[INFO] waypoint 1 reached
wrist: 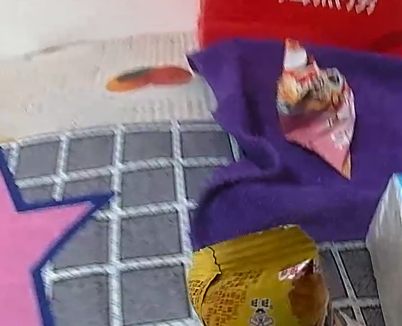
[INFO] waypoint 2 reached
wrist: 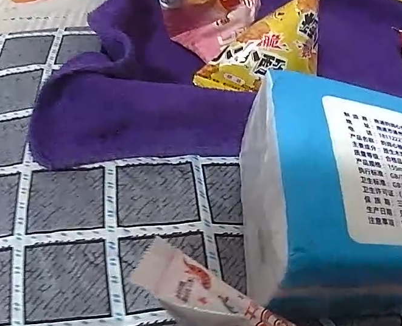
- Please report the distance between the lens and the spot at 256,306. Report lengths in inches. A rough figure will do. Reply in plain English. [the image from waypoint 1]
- Roughly 3in from the viewpoint.
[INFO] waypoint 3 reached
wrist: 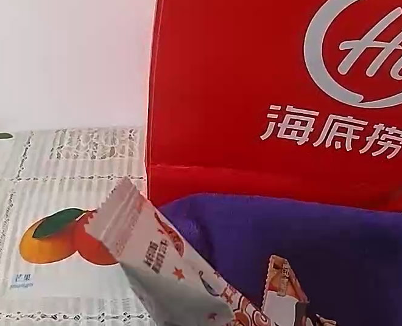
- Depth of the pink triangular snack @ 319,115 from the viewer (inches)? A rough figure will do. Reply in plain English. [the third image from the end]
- Roughly 10in.
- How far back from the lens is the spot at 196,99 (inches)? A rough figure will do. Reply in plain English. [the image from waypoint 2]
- 6in or so.
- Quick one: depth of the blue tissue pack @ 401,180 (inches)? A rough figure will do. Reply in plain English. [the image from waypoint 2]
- 5in from the camera.
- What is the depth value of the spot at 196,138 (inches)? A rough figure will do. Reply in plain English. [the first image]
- Somewhere near 11in.
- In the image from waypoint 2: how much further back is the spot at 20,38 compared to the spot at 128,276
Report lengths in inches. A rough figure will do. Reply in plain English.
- Close to 4in.
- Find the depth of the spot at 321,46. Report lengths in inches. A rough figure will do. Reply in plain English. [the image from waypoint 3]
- 7in, roughly.
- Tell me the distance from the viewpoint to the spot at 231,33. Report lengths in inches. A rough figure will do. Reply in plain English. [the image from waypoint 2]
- It's about 9in away.
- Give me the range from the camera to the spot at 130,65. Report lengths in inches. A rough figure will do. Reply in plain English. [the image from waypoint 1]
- 15in.
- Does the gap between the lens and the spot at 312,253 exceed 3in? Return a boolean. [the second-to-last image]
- true
